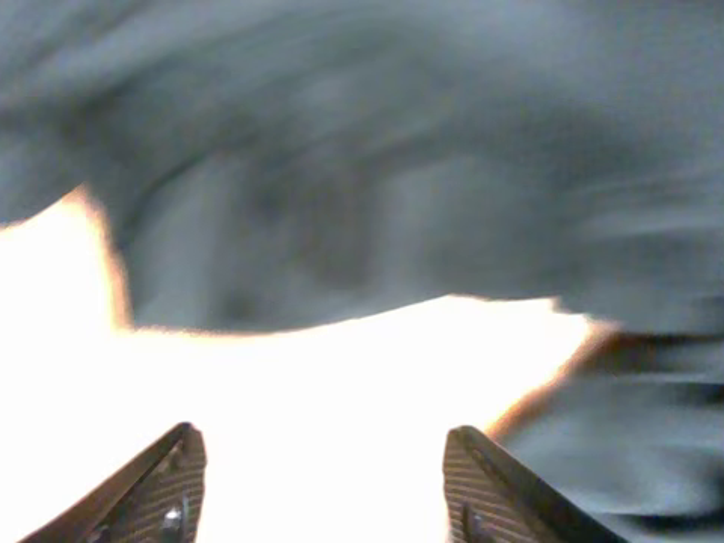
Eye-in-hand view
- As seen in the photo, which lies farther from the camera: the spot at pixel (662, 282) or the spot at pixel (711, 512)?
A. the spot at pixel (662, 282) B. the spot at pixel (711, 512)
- B.
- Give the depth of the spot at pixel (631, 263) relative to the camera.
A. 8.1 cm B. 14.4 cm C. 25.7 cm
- B.
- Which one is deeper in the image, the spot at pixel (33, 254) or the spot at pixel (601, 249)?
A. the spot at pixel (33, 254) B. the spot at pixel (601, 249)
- A.
